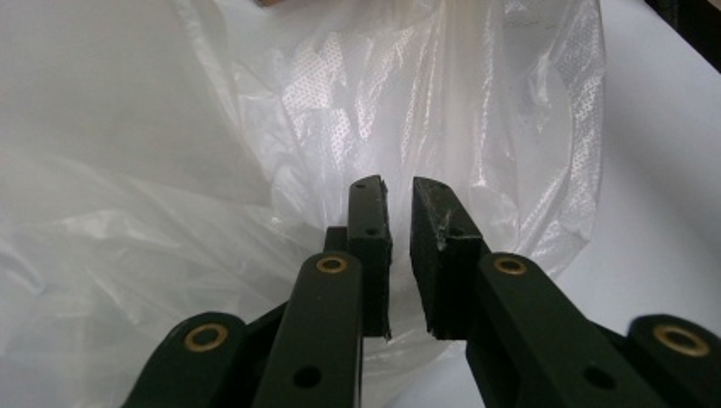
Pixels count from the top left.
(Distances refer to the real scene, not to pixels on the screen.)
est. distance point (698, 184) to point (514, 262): 21.0cm.
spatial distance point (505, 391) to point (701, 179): 22.8cm.
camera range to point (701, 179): 21.0cm.
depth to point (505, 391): 6.4cm.
